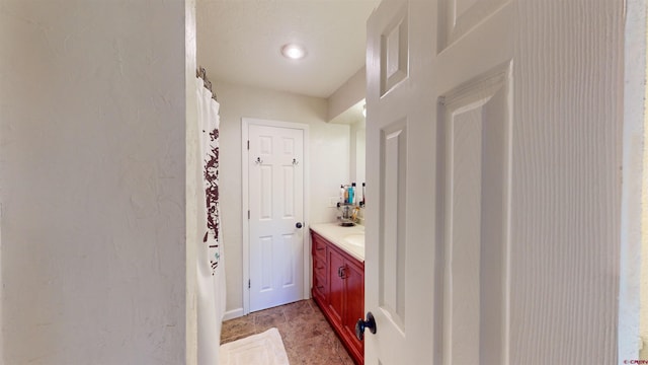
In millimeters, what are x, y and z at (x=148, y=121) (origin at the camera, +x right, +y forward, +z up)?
(-339, 440, 118)

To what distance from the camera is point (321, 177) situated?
2.54 m

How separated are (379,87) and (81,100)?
704mm

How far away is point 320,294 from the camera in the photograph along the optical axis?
7.39ft

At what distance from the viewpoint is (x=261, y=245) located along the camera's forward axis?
231 centimetres

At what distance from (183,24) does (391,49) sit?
20.6 inches

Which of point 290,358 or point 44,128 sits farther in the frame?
point 290,358

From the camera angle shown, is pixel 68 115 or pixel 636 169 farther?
pixel 68 115

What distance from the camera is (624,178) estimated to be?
0.69 ft

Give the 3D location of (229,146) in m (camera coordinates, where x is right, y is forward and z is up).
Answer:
(-0.89, 2.15, 0.34)

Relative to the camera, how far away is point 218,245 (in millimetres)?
1567

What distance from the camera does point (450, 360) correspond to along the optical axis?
1.42 ft

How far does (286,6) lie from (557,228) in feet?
4.81

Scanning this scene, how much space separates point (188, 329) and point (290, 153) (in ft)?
6.55

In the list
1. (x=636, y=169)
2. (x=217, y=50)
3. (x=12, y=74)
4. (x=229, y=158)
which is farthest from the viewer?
(x=229, y=158)

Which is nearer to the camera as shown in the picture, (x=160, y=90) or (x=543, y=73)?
(x=543, y=73)

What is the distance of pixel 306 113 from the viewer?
96.0 inches

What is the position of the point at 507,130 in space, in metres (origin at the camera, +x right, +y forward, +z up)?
(0.26, 0.33, 0.07)

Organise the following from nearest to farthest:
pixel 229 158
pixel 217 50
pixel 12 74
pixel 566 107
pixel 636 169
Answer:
pixel 636 169 < pixel 566 107 < pixel 12 74 < pixel 217 50 < pixel 229 158

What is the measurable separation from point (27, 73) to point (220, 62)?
1598mm

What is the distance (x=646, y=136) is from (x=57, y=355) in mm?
891

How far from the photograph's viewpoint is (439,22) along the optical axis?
459mm

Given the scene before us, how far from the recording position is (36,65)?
406 mm
